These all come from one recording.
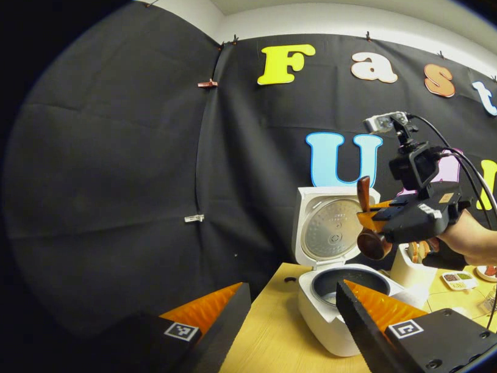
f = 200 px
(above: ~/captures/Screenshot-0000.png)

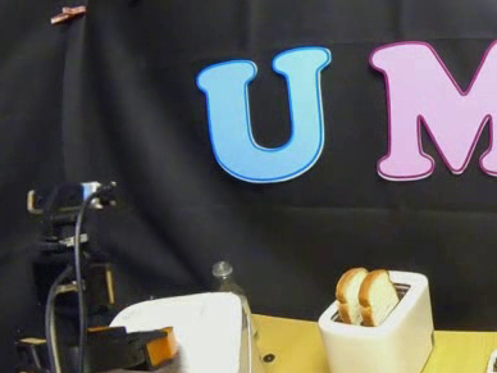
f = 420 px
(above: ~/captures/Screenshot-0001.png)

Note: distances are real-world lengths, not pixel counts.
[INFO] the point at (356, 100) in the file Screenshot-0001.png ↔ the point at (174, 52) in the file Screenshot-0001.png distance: 49.7 centimetres
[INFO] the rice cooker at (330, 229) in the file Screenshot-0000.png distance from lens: 46.6 centimetres
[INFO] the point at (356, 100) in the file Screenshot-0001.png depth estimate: 79.2 centimetres
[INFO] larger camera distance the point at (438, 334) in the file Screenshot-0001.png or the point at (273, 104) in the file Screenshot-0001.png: the point at (273, 104) in the file Screenshot-0001.png
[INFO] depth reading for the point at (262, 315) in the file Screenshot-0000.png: 46.0 centimetres
